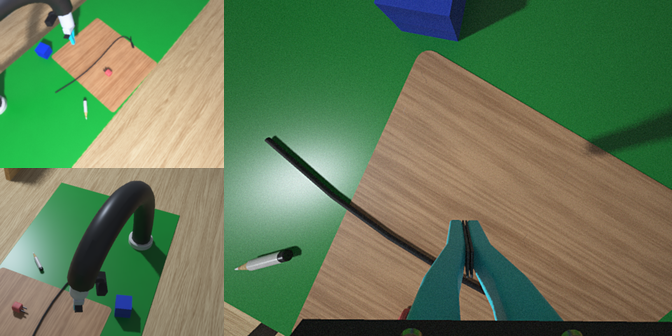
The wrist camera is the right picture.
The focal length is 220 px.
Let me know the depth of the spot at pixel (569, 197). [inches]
about 7.8in

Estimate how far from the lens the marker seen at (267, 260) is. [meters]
about 0.256m

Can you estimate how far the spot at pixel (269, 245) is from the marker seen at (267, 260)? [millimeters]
about 19mm

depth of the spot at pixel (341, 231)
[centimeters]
about 24.5cm

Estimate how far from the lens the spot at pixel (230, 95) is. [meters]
about 0.226m

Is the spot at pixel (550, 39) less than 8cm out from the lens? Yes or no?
no

